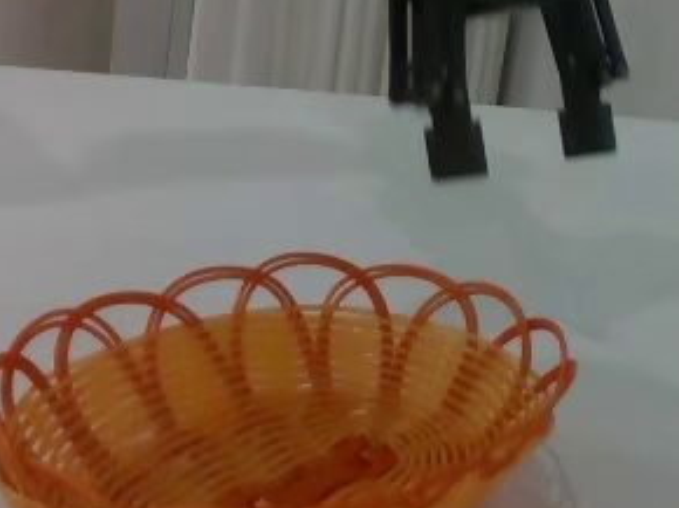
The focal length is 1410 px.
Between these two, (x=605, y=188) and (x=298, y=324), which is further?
(x=605, y=188)

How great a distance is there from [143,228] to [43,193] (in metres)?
0.051

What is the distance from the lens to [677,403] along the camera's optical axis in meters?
0.489

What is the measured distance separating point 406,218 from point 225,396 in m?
0.219

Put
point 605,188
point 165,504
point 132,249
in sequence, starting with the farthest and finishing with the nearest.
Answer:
point 605,188 → point 132,249 → point 165,504

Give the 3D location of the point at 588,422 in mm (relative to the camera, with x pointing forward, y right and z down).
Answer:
(467, 82, 56)

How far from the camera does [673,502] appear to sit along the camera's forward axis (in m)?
0.426

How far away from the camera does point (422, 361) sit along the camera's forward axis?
1.393 ft

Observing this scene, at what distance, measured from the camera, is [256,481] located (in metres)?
0.399

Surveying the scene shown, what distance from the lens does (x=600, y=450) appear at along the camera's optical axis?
1.474 ft

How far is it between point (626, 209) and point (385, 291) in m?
0.186

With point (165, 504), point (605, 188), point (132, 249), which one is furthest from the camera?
point (605, 188)

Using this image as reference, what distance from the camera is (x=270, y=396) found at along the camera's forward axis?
16.75 inches

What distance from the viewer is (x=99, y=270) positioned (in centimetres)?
52.9

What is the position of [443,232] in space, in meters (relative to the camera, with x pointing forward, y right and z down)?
(0.614, 0.045, -0.009)

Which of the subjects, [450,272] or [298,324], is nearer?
[298,324]

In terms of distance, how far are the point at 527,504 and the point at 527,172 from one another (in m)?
0.323

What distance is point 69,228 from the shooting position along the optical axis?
56.4 cm

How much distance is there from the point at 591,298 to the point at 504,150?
0.185 metres

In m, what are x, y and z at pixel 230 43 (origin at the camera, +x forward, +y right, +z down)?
(1.677, -0.129, -0.250)

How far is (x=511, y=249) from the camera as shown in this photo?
607 mm

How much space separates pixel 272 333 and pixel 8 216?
0.590 feet

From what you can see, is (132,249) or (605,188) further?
(605,188)
